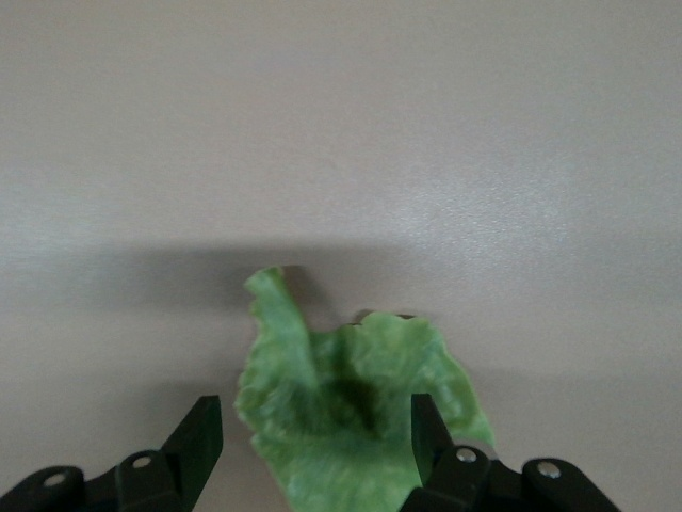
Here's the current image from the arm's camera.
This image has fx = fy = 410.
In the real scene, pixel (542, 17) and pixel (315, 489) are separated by 23.6 cm, point to point.
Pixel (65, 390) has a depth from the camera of 19.8 cm.
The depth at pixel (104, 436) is 19.7 cm.
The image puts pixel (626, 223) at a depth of 18.4 cm.
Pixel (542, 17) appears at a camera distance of 18.4 cm.
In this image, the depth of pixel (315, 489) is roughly 18.4 cm.
